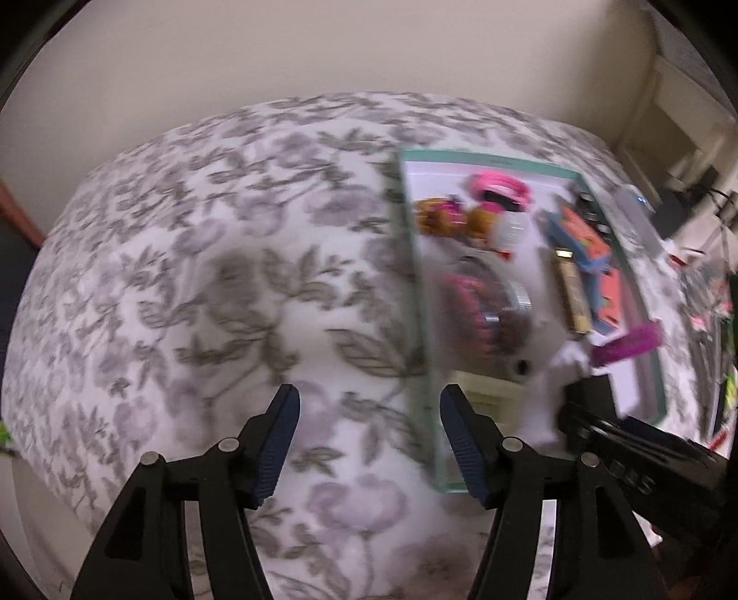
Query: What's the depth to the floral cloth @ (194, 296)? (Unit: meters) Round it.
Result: Approximately 0.23 meters.
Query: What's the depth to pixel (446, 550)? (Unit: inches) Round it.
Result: Depth: 6 inches.
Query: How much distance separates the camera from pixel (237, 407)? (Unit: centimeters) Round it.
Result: I'd say 19 centimeters.
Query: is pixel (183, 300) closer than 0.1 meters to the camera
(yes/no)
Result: no
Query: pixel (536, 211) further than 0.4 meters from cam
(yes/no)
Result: no
